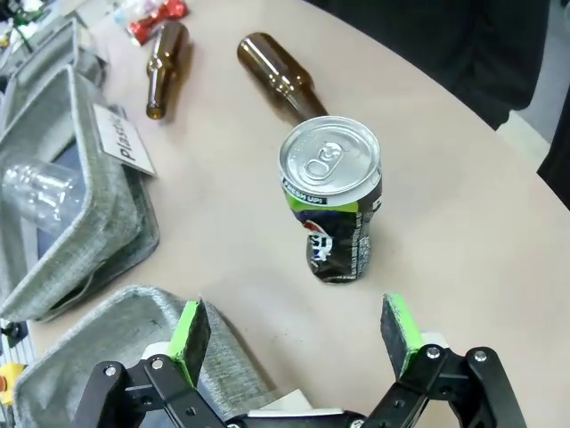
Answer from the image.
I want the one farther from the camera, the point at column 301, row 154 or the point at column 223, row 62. the point at column 223, row 62
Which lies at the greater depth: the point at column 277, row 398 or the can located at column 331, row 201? the point at column 277, row 398
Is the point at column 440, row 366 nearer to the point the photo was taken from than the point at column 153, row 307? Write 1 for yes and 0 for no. 1
